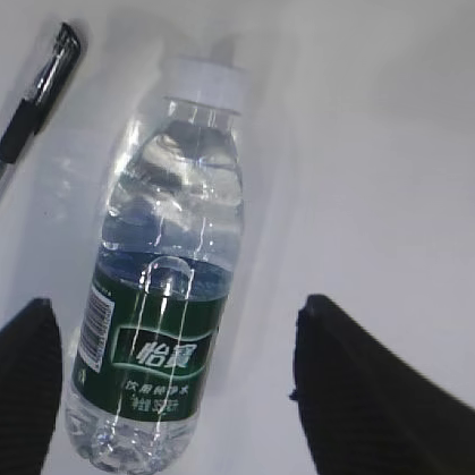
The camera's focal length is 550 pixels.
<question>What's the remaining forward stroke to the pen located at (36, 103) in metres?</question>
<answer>0.146</answer>
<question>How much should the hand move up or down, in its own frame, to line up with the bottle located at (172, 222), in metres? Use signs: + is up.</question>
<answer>-0.026</answer>
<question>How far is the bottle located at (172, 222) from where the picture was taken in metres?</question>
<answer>0.218</answer>
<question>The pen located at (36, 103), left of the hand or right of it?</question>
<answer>left</answer>
